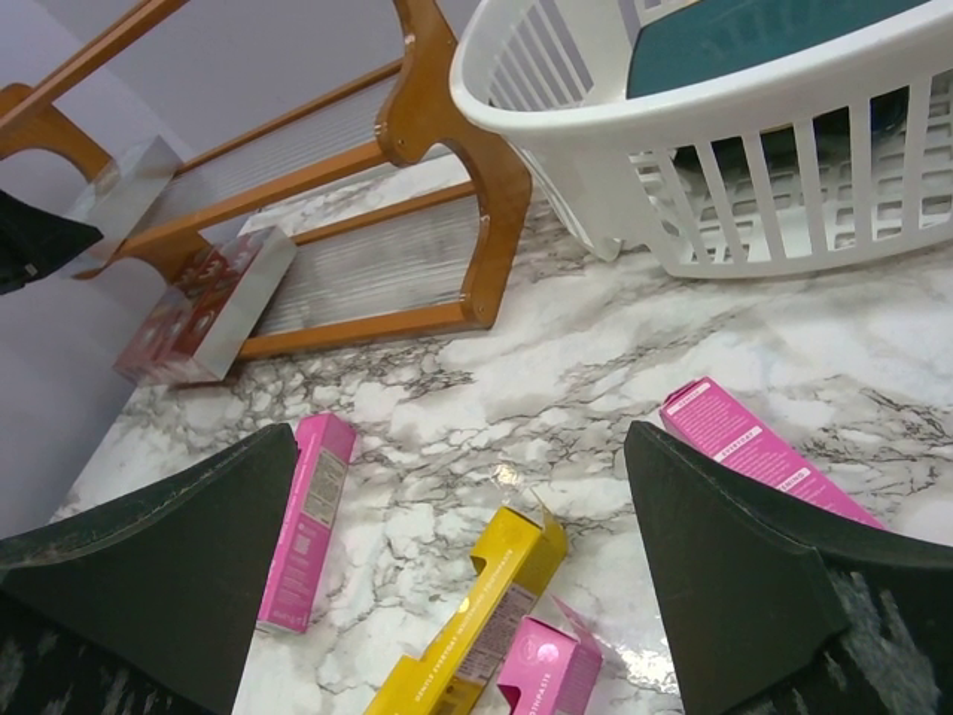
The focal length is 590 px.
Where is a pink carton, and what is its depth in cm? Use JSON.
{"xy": [325, 438], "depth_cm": 45.6}
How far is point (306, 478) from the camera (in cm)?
43.3
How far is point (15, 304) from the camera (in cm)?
69.3
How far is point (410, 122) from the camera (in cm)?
41.3
